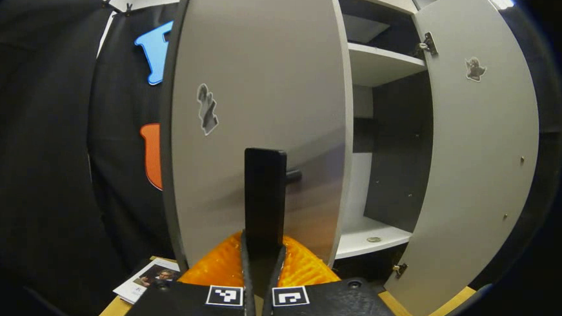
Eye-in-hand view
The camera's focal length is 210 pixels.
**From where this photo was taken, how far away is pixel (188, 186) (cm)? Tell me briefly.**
25 centimetres from the camera.

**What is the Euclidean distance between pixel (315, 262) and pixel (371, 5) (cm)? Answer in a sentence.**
They're about 50 centimetres apart.

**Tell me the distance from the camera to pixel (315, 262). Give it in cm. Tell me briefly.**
Somewhere near 10 centimetres.

